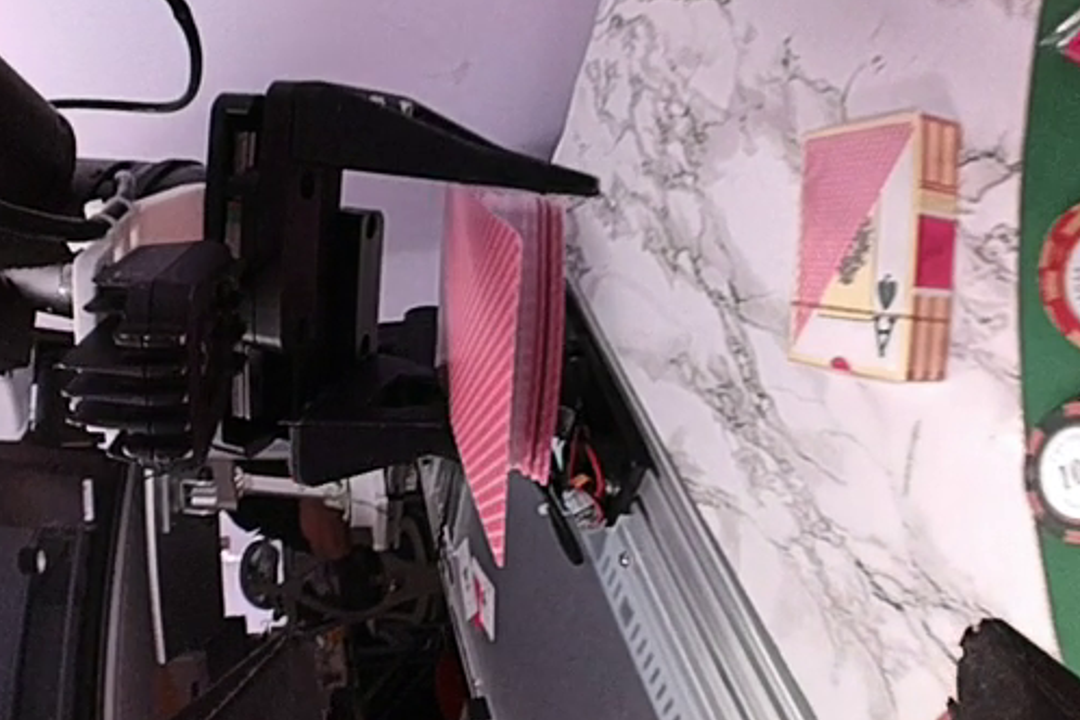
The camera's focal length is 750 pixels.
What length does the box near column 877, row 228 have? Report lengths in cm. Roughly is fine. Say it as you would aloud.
Nine centimetres
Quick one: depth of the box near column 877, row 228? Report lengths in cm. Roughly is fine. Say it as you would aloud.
Twenty-five centimetres
